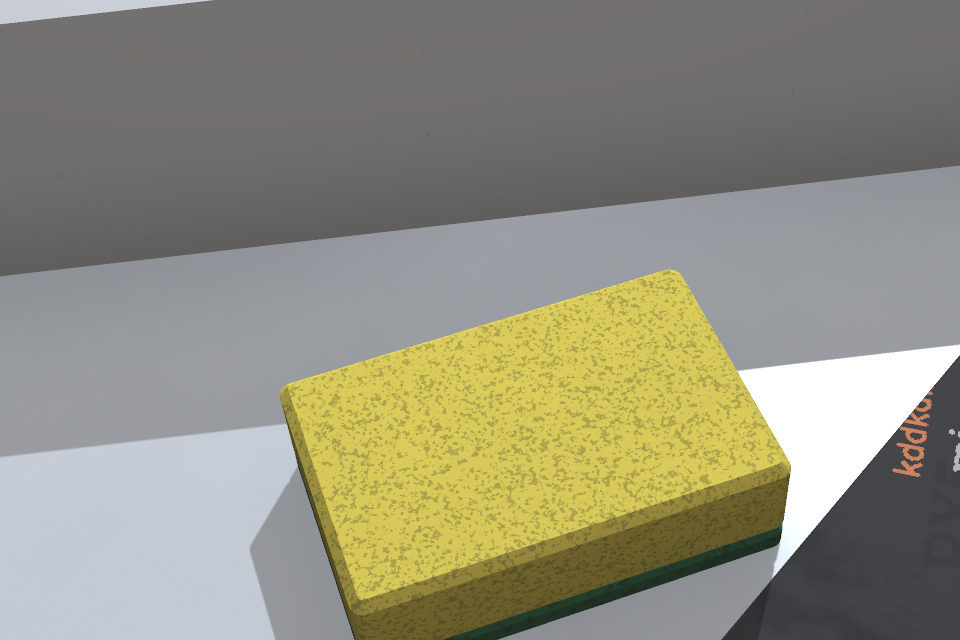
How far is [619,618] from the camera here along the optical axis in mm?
320

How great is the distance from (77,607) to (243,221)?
0.10 meters

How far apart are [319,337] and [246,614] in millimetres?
73

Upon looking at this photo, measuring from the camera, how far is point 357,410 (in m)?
0.32

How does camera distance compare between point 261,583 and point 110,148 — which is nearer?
point 261,583

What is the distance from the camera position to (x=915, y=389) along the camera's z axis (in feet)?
1.15

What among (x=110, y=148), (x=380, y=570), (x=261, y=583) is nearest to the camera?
(x=380, y=570)

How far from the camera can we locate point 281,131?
36.5 centimetres

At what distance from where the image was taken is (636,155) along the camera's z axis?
381mm

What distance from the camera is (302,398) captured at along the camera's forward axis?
32.6 centimetres

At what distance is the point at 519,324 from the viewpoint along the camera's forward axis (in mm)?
335

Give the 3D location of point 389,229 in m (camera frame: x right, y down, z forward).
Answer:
(-0.022, -0.022, 0.392)

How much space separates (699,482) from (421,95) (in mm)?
112

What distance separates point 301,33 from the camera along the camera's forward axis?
0.34 meters

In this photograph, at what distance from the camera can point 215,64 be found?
34.8cm

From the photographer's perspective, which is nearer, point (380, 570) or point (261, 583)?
point (380, 570)

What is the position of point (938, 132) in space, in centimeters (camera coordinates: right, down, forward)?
(11.0, -4.5, 38.5)

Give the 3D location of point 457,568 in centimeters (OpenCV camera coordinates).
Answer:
(-0.4, 4.6, 29.7)

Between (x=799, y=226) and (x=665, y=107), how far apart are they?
0.04 meters

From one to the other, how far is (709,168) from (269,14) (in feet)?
0.37

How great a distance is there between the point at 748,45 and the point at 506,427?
0.11m

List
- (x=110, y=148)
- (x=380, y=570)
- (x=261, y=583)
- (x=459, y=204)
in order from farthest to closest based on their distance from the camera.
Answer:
1. (x=459, y=204)
2. (x=110, y=148)
3. (x=261, y=583)
4. (x=380, y=570)

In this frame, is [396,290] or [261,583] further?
[396,290]
